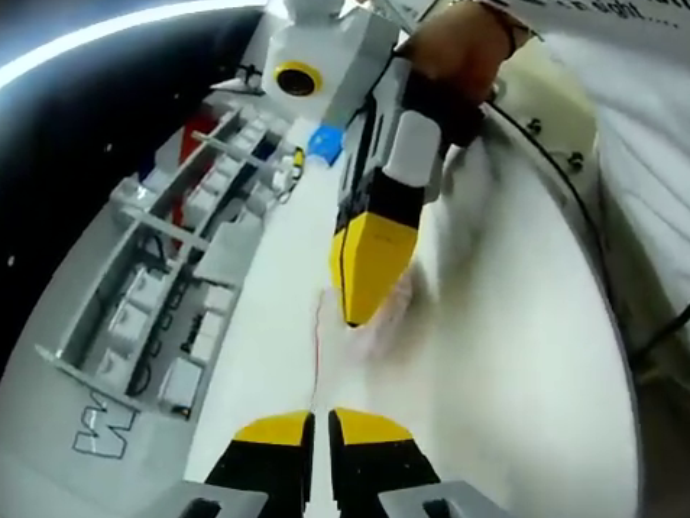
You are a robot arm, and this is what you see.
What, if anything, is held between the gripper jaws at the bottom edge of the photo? There is no clear object held between the jaws.
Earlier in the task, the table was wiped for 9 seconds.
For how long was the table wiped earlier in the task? The table was wiped for 9 seconds.
need distance the white table at (502, 408) to point (397, 482) 6.3 cm
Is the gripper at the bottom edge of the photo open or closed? The gripper is nearly closed, with only a narrow gap between its jaws.
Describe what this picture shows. A wrist-camera view shows yellow-tipped gripper jaws over a white table, with a second yellow-tipped gripper nearby, a person's hand at the top, and a grey rack of parts on the left.
closest to cam between the white table at (502, 408) and point (472, 54)? the white table at (502, 408)
